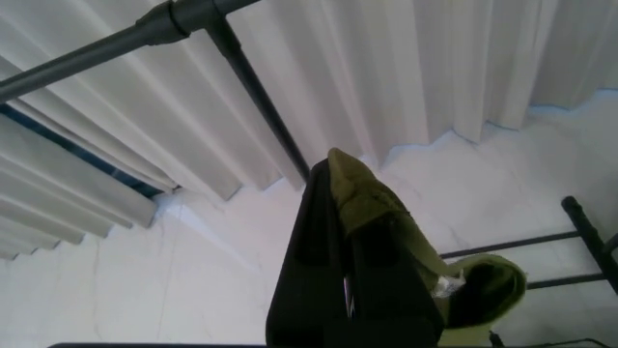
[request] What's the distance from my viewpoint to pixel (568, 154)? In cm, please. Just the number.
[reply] 119.8
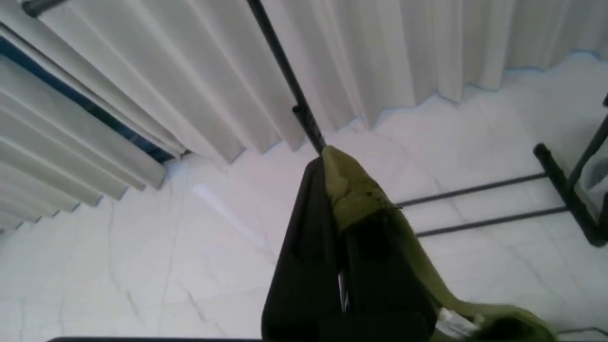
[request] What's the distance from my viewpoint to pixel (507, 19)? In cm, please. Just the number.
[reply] 111.8
